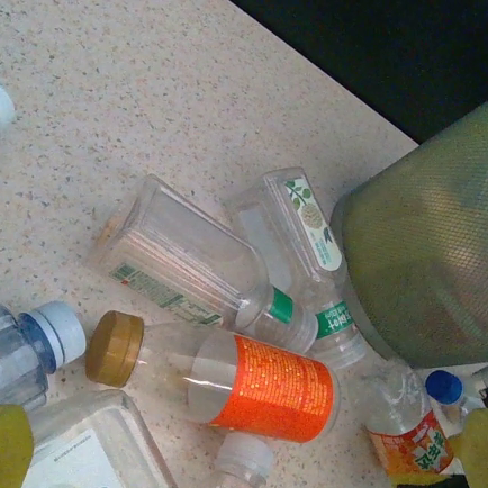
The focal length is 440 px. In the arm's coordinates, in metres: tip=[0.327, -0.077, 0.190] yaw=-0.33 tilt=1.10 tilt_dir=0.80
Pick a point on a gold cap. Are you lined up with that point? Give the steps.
Gold cap: at (115, 348)
Where the gripper would land if it went straight down: (52, 455)
Offset right in the picture ≈ 0.024 m
Offset up in the picture ≈ 0.053 m
Picture right, in the arm's axes = (cos(yaw), sin(yaw)) = (cos(-0.33), sin(-0.33)) = (0.946, -0.324)
Picture up, in the arm's axes = (-sin(yaw), cos(yaw)) = (0.324, 0.946)
Move = offset right * picture right + offset up * picture up = 0.024 * (0.946, -0.324) + 0.053 * (0.324, 0.946) = (0.040, 0.042) m
Target = tip + move = (0.327, -0.077) + (0.040, 0.042) = (0.367, -0.035) m
Distance to move = sqrt(0.040^2 + 0.042^2) = 0.058 m
Lined up (within 0.02 m)? 0.058 >= 0.02, so no
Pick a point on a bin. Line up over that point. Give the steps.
Bin: at (475, 247)
Where the gripper would land if it went straight down: (52, 455)
Offset right in the picture ≈ 0.252 m
Offset up in the picture ≈ 0.151 m
Picture right, in the arm's axes = (cos(yaw), sin(yaw)) = (cos(-0.33), sin(-0.33)) = (0.946, -0.324)
Picture up, in the arm's axes = (-sin(yaw), cos(yaw)) = (0.324, 0.946)
Move = offset right * picture right + offset up * picture up = 0.252 * (0.946, -0.324) + 0.151 * (0.324, 0.946) = (0.287, 0.061) m
Target = tip + move = (0.327, -0.077) + (0.287, 0.061) = (0.614, -0.016) m
Distance to move = sqrt(0.287^2 + 0.061^2) = 0.293 m
Lined up before moving (within 0.02 m)? 0.293 >= 0.02, so no
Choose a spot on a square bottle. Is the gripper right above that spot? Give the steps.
Square bottle: at (92, 484)
Where the gripper would land if it went straight down: (52, 455)
Offset right in the picture ≈ 0.018 m
Offset up in the picture ≈ -0.011 m
Picture right, in the arm's axes = (cos(yaw), sin(yaw)) = (cos(-0.33), sin(-0.33)) = (0.946, -0.324)
Picture up, in the arm's axes = (-sin(yaw), cos(yaw)) = (0.324, 0.946)
Move = offset right * picture right + offset up * picture up = 0.018 * (0.946, -0.324) + (-0.011) * (0.324, 0.946) = (0.013, -0.016) m
Target = tip + move = (0.327, -0.077) + (0.013, -0.016) = (0.340, -0.093) m
Distance to move = sqrt(0.013^2 + (-0.016)^2) = 0.021 m
Lined up (within 0.02 m)? 0.021 >= 0.02, so no
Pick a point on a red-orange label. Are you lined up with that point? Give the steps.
Red-orange label: at (416, 436)
Where the gripper would land if it went straight down: (52, 455)
Offset right in the picture ≈ 0.276 m
Offset up in the picture ≈ 0.026 m
Picture right, in the arm's axes = (cos(yaw), sin(yaw)) = (cos(-0.33), sin(-0.33)) = (0.946, -0.324)
Picture up, in the arm's axes = (-sin(yaw), cos(yaw)) = (0.324, 0.946)
Move = offset right * picture right + offset up * picture up = 0.276 * (0.946, -0.324) + 0.026 * (0.324, 0.946) = (0.270, -0.065) m
Target = tip + move = (0.327, -0.077) + (0.270, -0.065) = (0.597, -0.142) m
Distance to move = sqrt(0.270^2 + (-0.065)^2) = 0.278 m
Lined up (within 0.02 m)? 0.278 >= 0.02, so no
